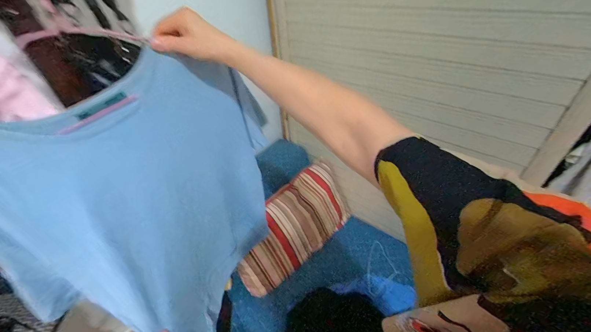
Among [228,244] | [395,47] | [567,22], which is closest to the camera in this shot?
[567,22]

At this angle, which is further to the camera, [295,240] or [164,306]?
[295,240]

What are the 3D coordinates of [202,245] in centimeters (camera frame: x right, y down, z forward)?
(-21.6, 18.5, 57.8)

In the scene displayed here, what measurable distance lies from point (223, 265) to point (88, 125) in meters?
0.51

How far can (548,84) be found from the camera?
0.665ft

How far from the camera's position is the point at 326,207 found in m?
1.22

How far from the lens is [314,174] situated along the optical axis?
1.19 m

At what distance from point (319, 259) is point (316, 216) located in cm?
20.2

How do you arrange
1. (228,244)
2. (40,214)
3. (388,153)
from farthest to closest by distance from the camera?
1. (228,244)
2. (40,214)
3. (388,153)

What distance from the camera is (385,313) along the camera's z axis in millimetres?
981

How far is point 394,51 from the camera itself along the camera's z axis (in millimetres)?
816

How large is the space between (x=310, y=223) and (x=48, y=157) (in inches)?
37.13

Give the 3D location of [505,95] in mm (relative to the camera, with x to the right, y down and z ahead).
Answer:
(205, -69, 242)

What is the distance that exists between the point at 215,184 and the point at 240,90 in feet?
0.72

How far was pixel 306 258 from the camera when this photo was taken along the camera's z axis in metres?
1.15

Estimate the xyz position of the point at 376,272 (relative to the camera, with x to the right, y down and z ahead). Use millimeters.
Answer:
(352, 463, 1076)

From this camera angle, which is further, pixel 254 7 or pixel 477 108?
pixel 254 7

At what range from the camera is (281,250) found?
41.53 inches

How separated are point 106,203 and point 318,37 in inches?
35.16

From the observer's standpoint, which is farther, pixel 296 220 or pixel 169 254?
pixel 296 220

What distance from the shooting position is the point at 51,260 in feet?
1.14

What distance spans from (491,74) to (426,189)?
0.387 ft

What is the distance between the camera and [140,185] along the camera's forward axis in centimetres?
43.6
